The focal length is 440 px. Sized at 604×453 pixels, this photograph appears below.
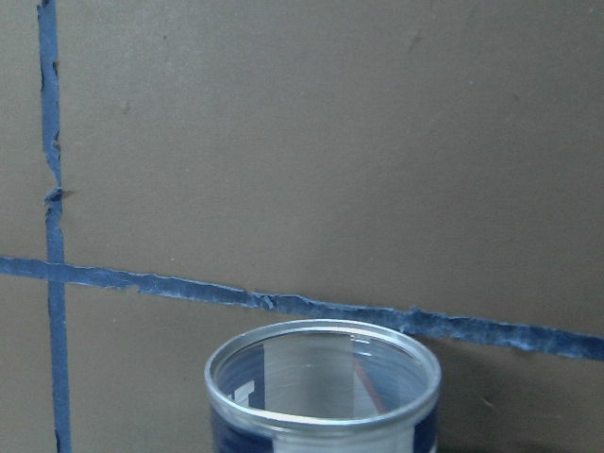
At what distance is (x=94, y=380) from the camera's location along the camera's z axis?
8.65 inches

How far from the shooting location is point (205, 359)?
0.202m

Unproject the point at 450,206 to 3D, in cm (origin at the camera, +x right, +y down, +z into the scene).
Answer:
(5.5, -0.9, 16.4)

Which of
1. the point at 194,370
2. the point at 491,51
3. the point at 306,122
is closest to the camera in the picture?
the point at 491,51

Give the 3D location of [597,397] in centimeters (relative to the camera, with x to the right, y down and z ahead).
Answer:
(10.8, 6.2, 15.9)

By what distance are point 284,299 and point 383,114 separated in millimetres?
85

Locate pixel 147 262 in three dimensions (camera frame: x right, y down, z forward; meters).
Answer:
(-0.071, 0.016, 0.202)

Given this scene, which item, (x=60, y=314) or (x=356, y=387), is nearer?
(x=356, y=387)

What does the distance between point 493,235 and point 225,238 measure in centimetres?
10.8

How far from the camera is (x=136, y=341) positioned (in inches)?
8.26

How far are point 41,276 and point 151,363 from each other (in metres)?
0.072

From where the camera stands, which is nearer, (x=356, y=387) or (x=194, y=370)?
(x=356, y=387)

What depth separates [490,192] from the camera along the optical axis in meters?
0.160

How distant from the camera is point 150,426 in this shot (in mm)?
214

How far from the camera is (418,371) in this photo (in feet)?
0.519

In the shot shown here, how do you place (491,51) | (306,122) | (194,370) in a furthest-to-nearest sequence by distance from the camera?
(194,370) > (306,122) > (491,51)

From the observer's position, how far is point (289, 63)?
17.3cm

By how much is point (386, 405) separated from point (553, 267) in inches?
3.22

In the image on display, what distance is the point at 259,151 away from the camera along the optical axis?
0.595ft

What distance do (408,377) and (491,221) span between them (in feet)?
0.216

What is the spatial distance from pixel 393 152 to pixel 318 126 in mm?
31

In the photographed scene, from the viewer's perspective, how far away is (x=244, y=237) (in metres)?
0.188

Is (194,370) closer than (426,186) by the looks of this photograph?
No
